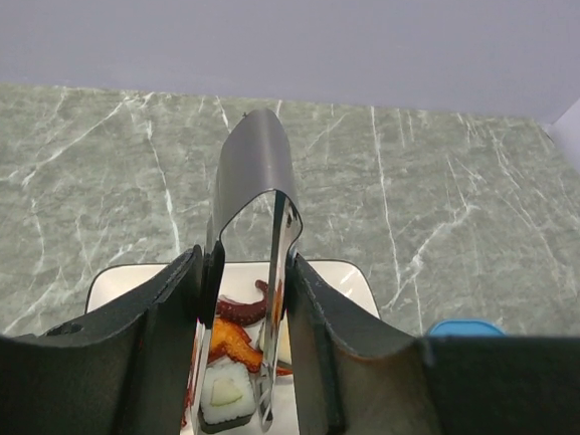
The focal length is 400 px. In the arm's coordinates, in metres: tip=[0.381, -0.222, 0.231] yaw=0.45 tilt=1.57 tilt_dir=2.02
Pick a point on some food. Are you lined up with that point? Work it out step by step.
Food: at (227, 403)
Spot straight below the gripper: (243, 259)
Error right in the image: about 0.026 m, after correcting for the viewing angle (in raw pixels, the point is left of the landing spot)
Error up in the image: about -0.007 m
Image right, in the arm's axes = (cos(yaw), sin(yaw)) = (cos(0.45), sin(0.45)) = (0.900, 0.435)
Image up, in the arm's axes = (-sin(yaw), cos(yaw)) = (-0.435, 0.900)
Move = error right * image right + error up * image up = 0.026 * (0.900, 0.435) + (-0.007) * (-0.435, 0.900) = (0.026, 0.005) m
Goal = tip + move = (0.381, -0.222) + (0.026, 0.005) = (0.407, -0.217) m
Distance to move = sqrt(0.026^2 + 0.005^2) = 0.026 m
Lined up (within 0.02 m)? 0.026 >= 0.02, so no
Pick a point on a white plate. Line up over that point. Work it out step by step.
White plate: at (116, 280)
Spot straight below the gripper: (243, 259)
Error right in the image: about -0.072 m
Error up in the image: about 0.083 m, after correcting for the viewing angle (in raw pixels, the point is below the landing spot)
Image right, in the arm's axes = (cos(yaw), sin(yaw)) = (cos(0.45), sin(0.45)) = (0.900, 0.435)
Image up, in the arm's axes = (-sin(yaw), cos(yaw)) = (-0.435, 0.900)
Move = error right * image right + error up * image up = -0.072 * (0.900, 0.435) + 0.083 * (-0.435, 0.900) = (-0.101, 0.043) m
Goal = tip + move = (0.381, -0.222) + (-0.101, 0.043) = (0.280, -0.179) m
Distance to move = sqrt((-0.101)^2 + 0.043^2) = 0.110 m
Lined up before moving (within 0.02 m)? 0.110 >= 0.02, so no
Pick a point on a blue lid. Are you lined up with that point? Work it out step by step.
Blue lid: at (457, 325)
Spot straight below the gripper: (243, 259)
Error right in the image: about 0.260 m
Error up in the image: about 0.082 m, after correcting for the viewing angle (in raw pixels, the point is below the landing spot)
Image right, in the arm's axes = (cos(yaw), sin(yaw)) = (cos(0.45), sin(0.45)) = (0.900, 0.435)
Image up, in the arm's axes = (-sin(yaw), cos(yaw)) = (-0.435, 0.900)
Move = error right * image right + error up * image up = 0.260 * (0.900, 0.435) + 0.082 * (-0.435, 0.900) = (0.198, 0.187) m
Goal = tip + move = (0.381, -0.222) + (0.198, 0.187) = (0.579, -0.035) m
Distance to move = sqrt(0.198^2 + 0.187^2) = 0.272 m
Lined up (within 0.02 m)? 0.272 >= 0.02, so no
